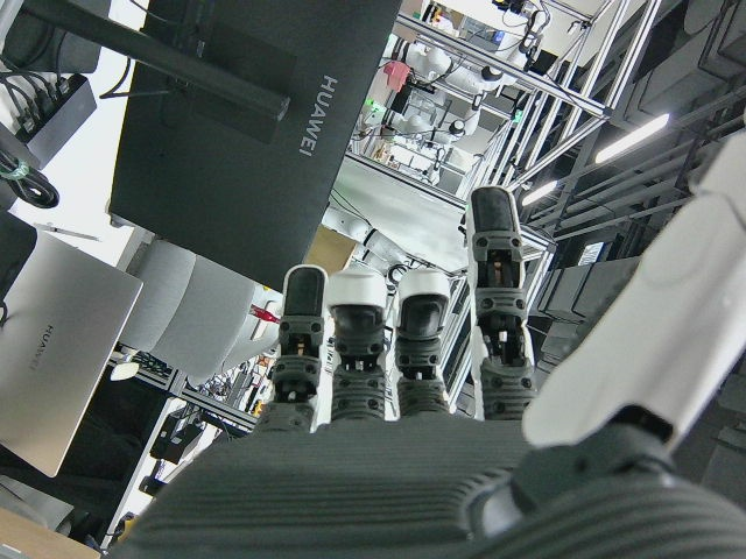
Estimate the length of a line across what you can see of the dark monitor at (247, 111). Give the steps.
True span ≈ 30.9 cm
Edges: (135, 70), (345, 147)
Span in the image = √((345 - 135)² + (147 - 70)²) = 224 px
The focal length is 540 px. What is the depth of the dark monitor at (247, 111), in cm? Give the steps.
Distance from the camera = focal length × true span / span in the image = 540 × 30.9 / 224 = 74.5 cm
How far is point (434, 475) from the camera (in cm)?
9.0
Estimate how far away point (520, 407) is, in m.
0.16
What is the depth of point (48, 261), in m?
0.82
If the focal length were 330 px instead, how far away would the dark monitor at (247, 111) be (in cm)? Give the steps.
Distance from the camera = focal length × true span / span in the image = 330 × 30.9 / 224 = 45.5 cm
